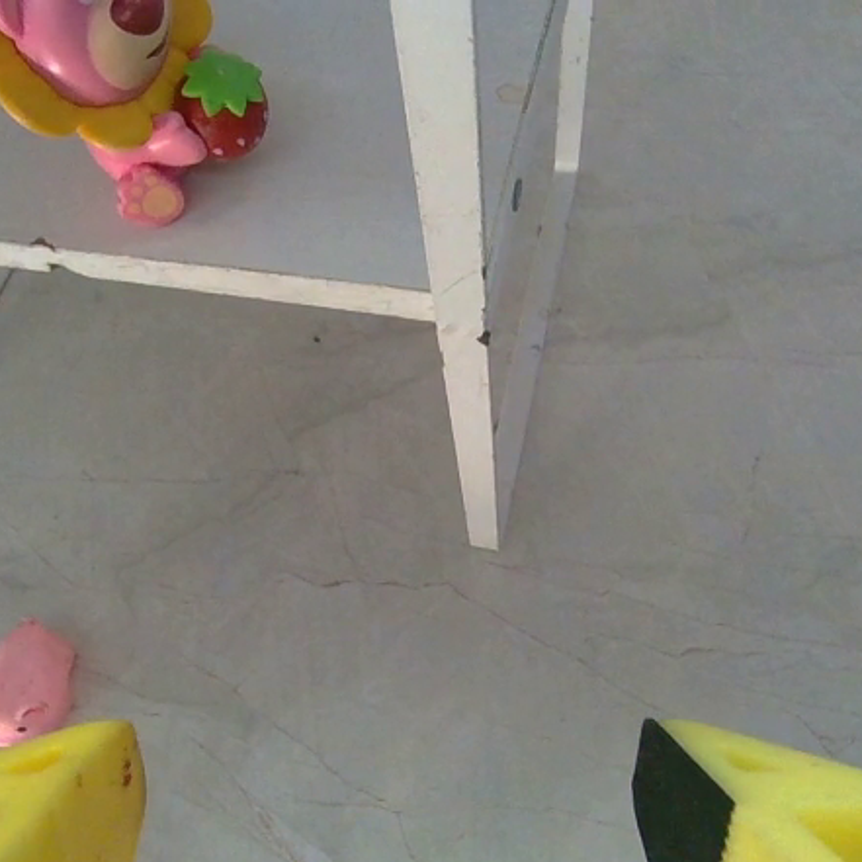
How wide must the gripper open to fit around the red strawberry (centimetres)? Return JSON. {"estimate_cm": 1.8}
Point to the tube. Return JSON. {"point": null}
